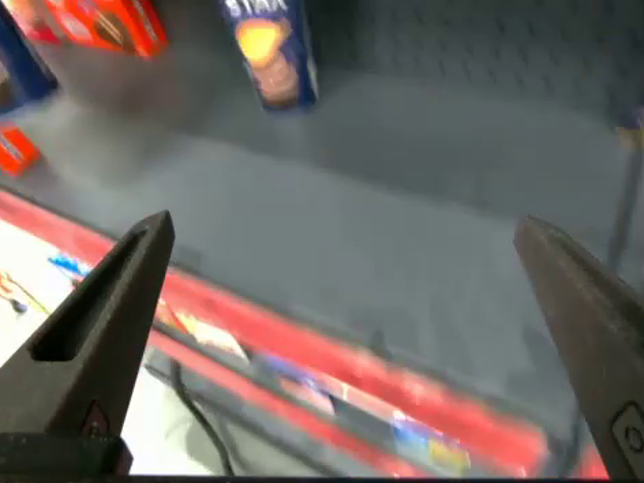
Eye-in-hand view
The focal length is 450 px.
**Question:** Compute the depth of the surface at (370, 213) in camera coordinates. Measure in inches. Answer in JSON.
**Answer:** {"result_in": 13.7}

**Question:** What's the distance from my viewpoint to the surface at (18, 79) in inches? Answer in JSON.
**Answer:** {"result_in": 12.8}

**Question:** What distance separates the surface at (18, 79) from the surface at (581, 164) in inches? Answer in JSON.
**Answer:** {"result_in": 16.4}

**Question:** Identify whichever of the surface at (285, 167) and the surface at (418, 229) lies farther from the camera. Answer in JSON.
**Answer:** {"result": "surface at (285, 167)"}

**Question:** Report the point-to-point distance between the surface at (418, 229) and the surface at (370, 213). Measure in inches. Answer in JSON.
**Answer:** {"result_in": 1.6}

